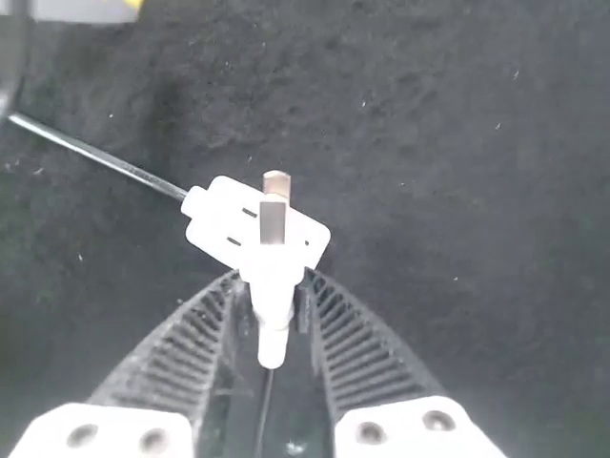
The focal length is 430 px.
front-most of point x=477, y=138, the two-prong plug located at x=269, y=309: the two-prong plug located at x=269, y=309
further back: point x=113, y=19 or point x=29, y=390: point x=29, y=390
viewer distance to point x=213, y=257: 17.5 cm
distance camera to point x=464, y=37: 18.6 cm
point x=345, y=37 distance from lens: 18.4 cm
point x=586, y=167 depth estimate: 18.5 cm
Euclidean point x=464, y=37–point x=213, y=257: 14.1 cm
